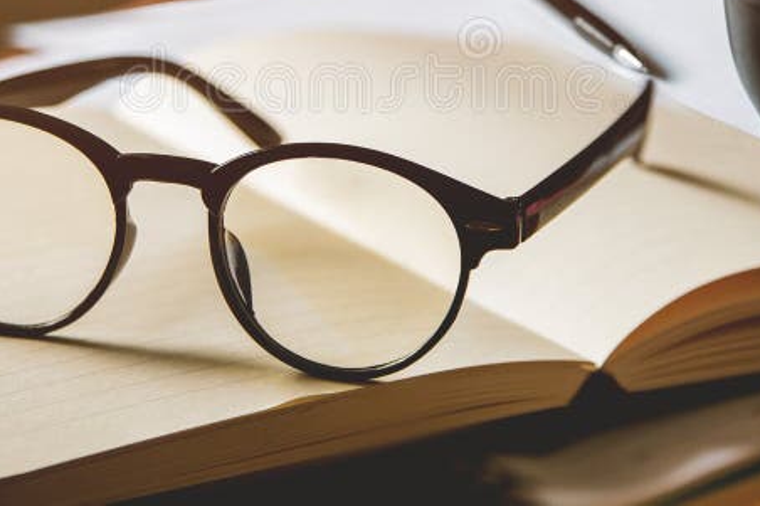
the eyeglass nose bridge overall length: 20 mm
camera-nearest of the eyeglass nose bridge and the ballpoint pen: the eyeglass nose bridge
spatial distance the eyeglasses at x=264, y=219 to the ballpoint pen at x=579, y=17: 139 mm
